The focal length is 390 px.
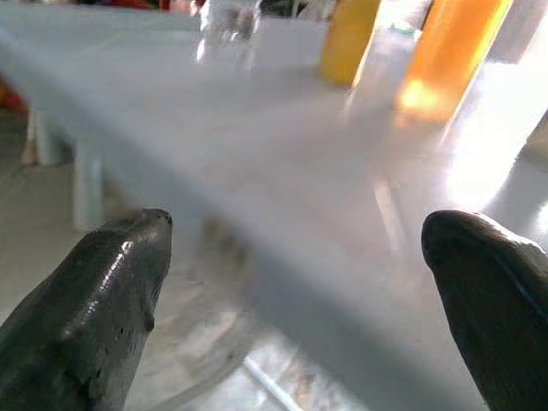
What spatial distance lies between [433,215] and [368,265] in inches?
1.98

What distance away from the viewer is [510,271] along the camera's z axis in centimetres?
7.0

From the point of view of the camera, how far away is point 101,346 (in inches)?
2.47

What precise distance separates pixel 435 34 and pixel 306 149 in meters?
0.181

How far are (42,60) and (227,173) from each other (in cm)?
17.0

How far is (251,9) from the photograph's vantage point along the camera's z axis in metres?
0.404

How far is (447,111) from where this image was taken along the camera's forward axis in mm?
329

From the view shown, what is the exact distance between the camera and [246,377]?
0.910m

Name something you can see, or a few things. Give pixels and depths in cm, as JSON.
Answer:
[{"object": "orange bottle", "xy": [456, 38], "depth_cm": 30.3}, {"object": "yellow bottle", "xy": [355, 24], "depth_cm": 33.7}]

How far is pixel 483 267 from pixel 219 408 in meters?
0.883

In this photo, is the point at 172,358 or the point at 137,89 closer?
the point at 137,89

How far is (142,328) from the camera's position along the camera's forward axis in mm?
81

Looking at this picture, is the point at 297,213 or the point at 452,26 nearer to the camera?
the point at 297,213

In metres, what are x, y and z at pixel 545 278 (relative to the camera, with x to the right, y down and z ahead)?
(0.046, 0.012, 0.067)

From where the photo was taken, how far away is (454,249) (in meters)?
0.088

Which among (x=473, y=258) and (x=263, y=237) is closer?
(x=473, y=258)

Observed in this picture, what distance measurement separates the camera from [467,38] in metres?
0.299

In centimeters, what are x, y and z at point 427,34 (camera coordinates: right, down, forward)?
(12.6, -14.0, 32.0)
